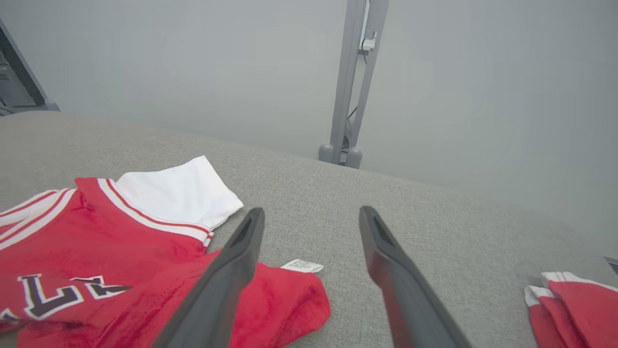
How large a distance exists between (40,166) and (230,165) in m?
0.248

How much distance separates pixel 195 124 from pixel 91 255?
1.926ft

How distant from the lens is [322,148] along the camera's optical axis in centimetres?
64.6

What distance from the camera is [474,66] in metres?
0.452

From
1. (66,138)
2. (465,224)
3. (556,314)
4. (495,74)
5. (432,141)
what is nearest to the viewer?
(556,314)

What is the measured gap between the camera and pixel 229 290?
2.87 inches

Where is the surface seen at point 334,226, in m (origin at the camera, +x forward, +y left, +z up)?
(0.257, -0.027, -0.036)

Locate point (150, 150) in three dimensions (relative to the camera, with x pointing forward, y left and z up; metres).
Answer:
(0.349, 0.234, 0.063)

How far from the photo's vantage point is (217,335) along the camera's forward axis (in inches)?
2.54

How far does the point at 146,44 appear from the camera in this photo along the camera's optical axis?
1.865 feet

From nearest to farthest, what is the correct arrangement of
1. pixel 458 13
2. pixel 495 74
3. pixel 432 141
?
pixel 458 13, pixel 495 74, pixel 432 141

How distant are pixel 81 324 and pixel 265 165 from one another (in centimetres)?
25.2

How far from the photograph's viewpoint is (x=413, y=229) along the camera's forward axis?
26.5 cm

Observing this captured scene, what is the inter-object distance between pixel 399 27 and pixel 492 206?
0.362 meters

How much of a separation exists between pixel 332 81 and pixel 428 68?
0.648 ft

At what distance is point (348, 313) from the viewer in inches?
7.45

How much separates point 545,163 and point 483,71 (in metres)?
0.275

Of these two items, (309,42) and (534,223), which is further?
(309,42)

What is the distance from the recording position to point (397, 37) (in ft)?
1.495

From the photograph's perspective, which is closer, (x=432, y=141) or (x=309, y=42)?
(x=309, y=42)

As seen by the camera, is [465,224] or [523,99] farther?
[523,99]

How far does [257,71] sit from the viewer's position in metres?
0.557

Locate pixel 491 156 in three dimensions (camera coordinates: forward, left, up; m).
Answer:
(0.556, -0.430, 0.086)
